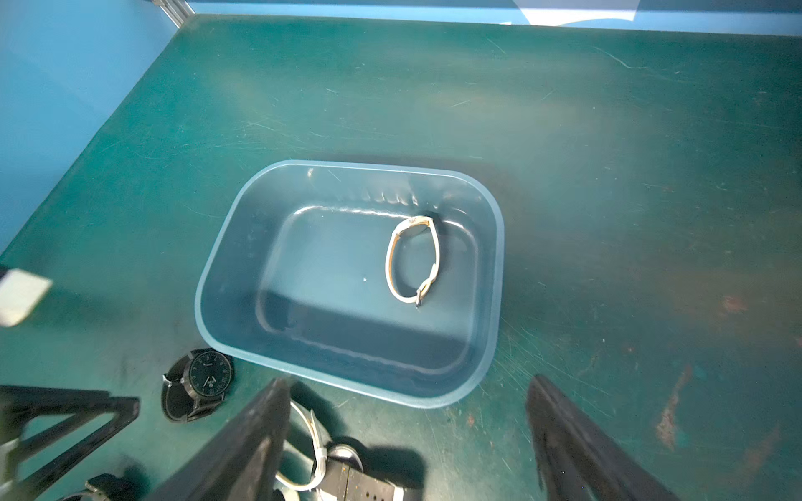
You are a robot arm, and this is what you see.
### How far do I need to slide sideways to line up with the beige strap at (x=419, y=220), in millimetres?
Right: 16 millimetres.

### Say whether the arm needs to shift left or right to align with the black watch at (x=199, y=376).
Left.

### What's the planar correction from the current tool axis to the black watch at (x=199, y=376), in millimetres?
Left: 180 millimetres; down: 123 millimetres.

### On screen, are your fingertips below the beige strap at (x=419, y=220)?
Yes.

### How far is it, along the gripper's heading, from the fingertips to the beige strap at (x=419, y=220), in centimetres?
About 18.3 centimetres.

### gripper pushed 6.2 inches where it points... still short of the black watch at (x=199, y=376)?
No.

